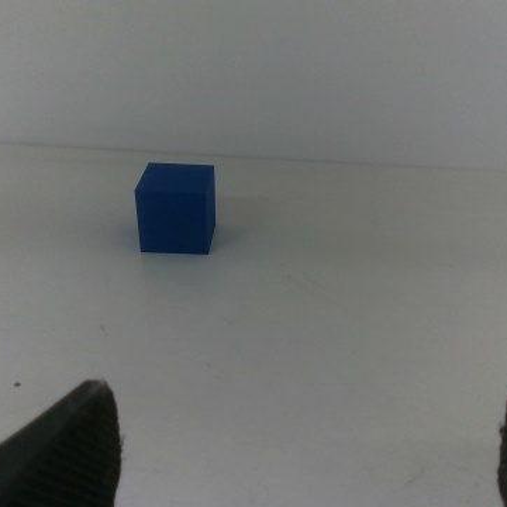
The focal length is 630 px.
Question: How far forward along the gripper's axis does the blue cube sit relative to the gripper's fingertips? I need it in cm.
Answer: 34 centimetres

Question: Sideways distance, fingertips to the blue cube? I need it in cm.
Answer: left 8 centimetres

